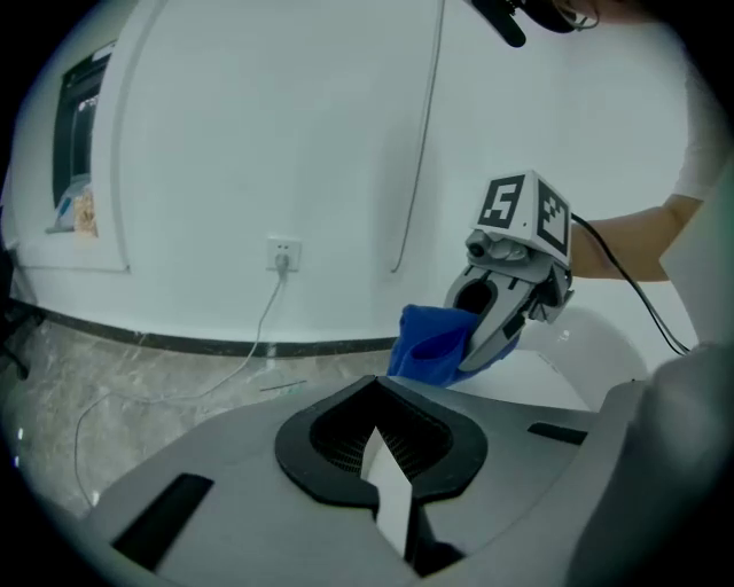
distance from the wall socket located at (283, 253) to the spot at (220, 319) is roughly 318 mm
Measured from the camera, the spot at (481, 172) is 465 mm away.
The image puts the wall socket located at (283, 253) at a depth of 436 mm.
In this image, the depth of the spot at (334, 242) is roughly 468 mm.
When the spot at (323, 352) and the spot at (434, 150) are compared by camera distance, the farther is the spot at (323, 352).
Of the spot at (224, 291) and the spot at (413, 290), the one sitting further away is the spot at (413, 290).
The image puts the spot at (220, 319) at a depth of 456 mm.
